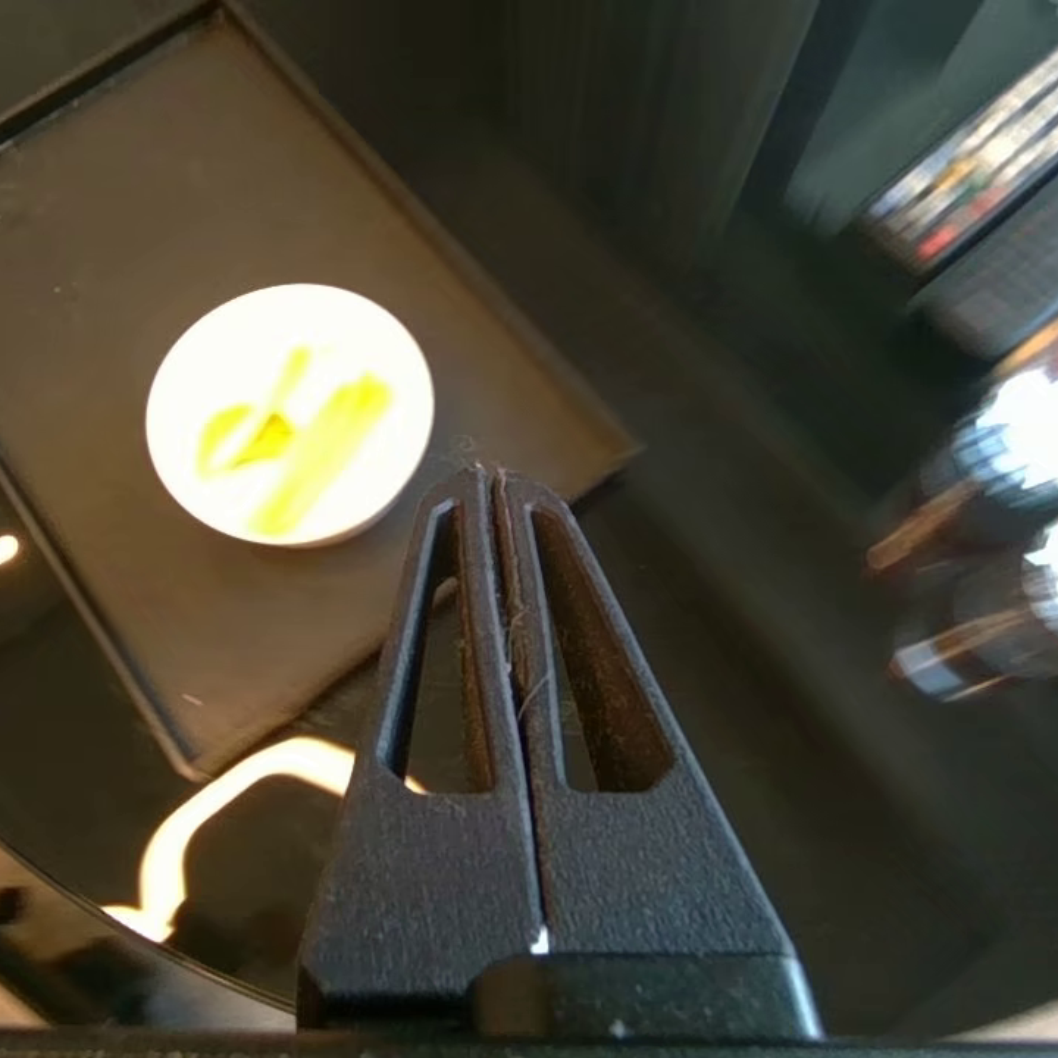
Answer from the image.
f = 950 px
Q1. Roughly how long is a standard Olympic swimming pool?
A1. 50 metres

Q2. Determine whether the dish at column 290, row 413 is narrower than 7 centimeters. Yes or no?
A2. No

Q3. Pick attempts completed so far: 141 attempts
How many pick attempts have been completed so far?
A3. 141 pick attempts have been completed so far.

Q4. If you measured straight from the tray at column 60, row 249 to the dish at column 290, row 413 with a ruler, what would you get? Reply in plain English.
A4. About 16.5 centimeters.

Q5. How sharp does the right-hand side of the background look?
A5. The background on the right is blurry and streaked.

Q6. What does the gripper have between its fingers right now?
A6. Nothing, it's empty

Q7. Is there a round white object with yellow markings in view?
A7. Yes, there is a round white object with yellow markings.

